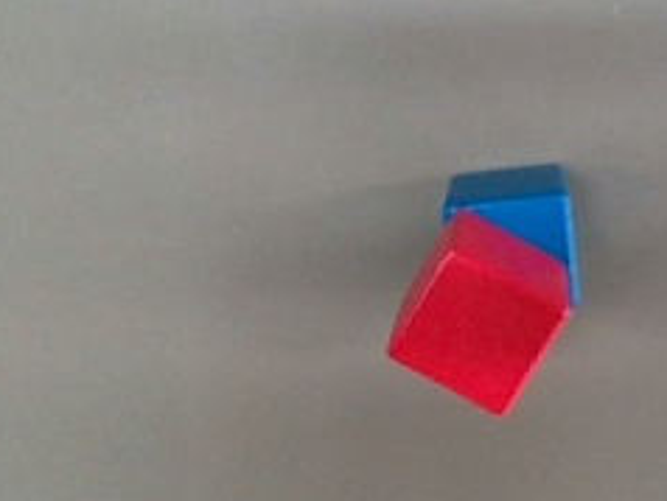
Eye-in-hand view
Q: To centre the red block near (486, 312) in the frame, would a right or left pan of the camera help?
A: right
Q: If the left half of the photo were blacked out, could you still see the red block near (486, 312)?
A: yes
